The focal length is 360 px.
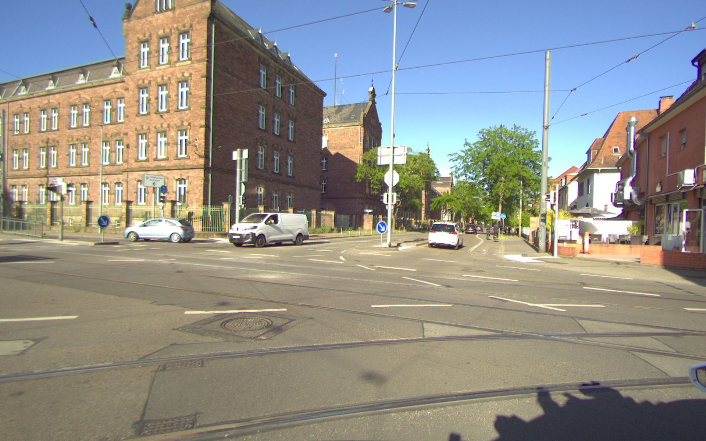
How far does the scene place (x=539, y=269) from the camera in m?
12.8

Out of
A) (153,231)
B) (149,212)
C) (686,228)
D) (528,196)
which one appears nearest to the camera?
(686,228)

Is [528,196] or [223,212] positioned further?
[528,196]

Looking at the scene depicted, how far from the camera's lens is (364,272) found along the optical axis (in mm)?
10535

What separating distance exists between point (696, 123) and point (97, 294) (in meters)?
23.6

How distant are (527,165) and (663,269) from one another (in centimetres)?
3693

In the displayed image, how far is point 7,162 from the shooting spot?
134 ft

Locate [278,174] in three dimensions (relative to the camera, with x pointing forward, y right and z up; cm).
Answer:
(3826, -818, 491)

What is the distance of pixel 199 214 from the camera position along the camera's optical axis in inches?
1125

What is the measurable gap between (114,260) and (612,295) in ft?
46.1

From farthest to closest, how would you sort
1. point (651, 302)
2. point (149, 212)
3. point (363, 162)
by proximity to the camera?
point (363, 162) > point (149, 212) > point (651, 302)

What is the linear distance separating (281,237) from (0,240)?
48.3ft

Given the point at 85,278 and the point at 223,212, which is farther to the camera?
the point at 223,212

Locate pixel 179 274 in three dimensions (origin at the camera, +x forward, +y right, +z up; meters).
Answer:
(9.44, -4.58, -1.28)

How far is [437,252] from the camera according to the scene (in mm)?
18918

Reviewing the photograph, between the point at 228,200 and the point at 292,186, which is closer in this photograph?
the point at 228,200

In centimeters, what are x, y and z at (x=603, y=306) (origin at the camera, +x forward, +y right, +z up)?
(677, 464, -149)

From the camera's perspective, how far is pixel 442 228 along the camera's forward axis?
21.8 metres

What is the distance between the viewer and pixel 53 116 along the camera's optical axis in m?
38.5

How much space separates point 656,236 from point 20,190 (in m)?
57.2

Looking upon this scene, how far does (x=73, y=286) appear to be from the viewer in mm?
7394

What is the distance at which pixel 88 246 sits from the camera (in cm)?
1669

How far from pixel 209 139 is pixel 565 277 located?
26.9 metres
